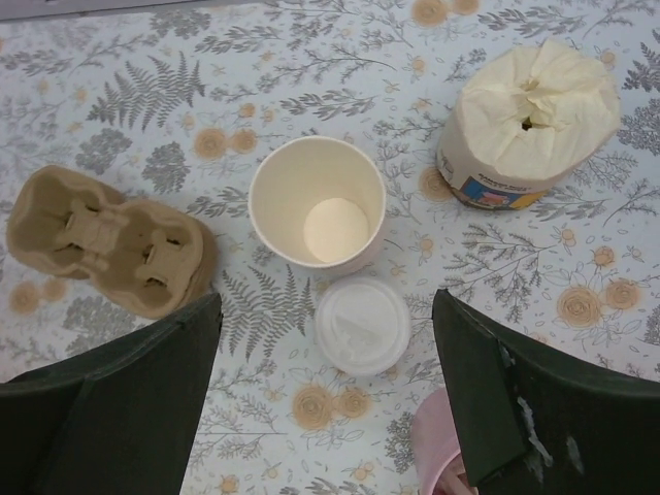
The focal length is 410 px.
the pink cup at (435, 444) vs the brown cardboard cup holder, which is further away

The brown cardboard cup holder.

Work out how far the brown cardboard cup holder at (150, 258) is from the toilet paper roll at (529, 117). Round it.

15 inches.

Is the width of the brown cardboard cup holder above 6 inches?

No.

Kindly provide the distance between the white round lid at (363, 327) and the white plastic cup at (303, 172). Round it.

6 inches.

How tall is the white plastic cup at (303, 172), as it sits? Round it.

7 inches.

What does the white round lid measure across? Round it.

3 inches.

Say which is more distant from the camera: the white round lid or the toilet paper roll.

The white round lid.

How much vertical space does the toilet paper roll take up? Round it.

5 inches.

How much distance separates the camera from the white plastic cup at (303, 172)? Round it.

12 inches.

